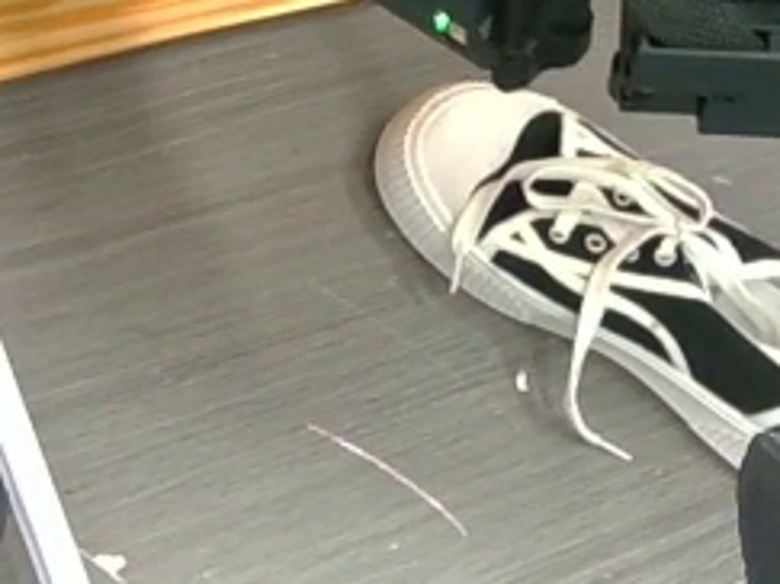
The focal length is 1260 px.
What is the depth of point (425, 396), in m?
0.535
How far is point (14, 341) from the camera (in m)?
0.499
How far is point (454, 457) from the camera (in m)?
0.530
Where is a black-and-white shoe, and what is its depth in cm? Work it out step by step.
Position in the image: (572, 235)
Opposite edges: (568, 378), (705, 195)
Size in pixels = sqrt((705 - 568)^2 + (378 - 195)^2) = 229 px
True size: about 10.1 cm
Depth = focal length * true size / size in pixels = 1260 * 10.1 / 229 = 55.6 cm
